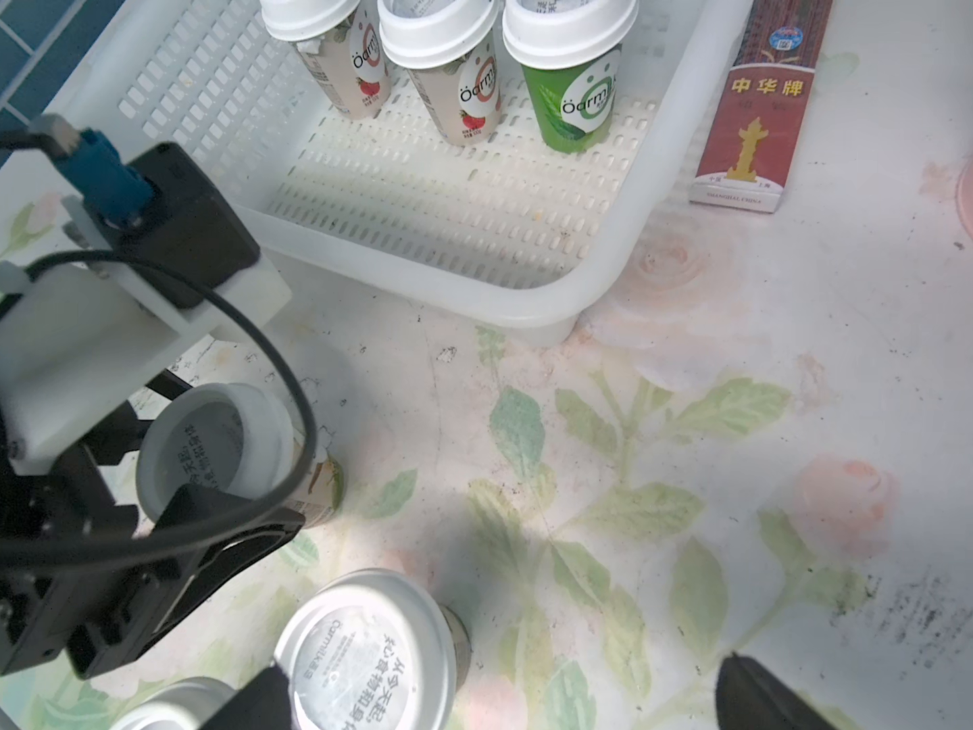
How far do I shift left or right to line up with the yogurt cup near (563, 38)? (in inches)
Should be 1.3 inches right.
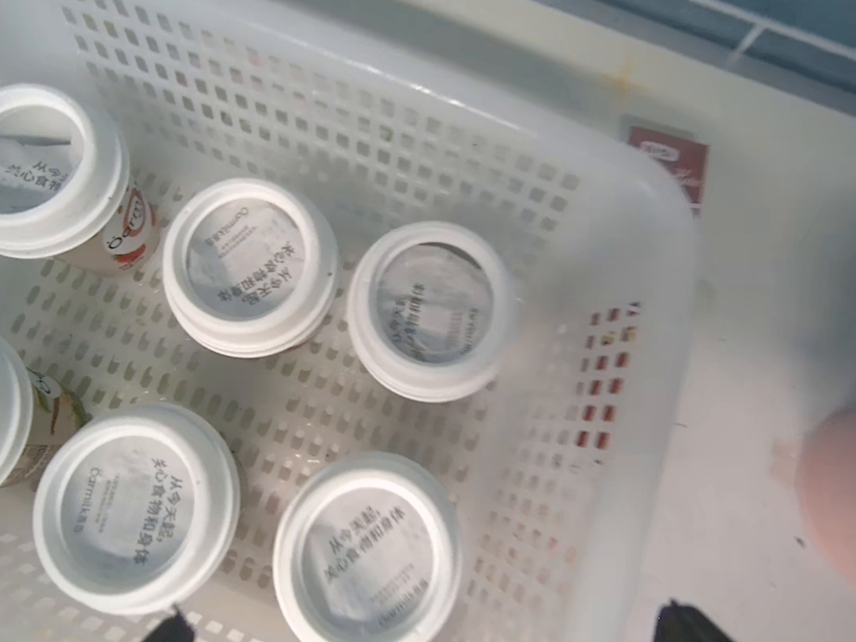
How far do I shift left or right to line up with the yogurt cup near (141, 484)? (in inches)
Should be 4.2 inches left.
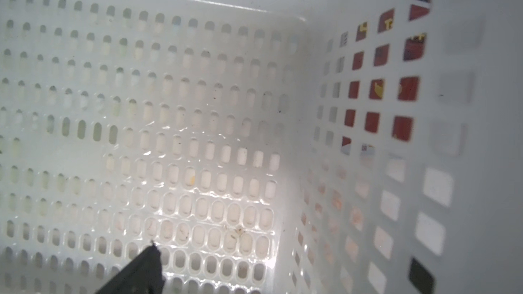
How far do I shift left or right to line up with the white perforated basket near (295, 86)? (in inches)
Should be 0.5 inches right.
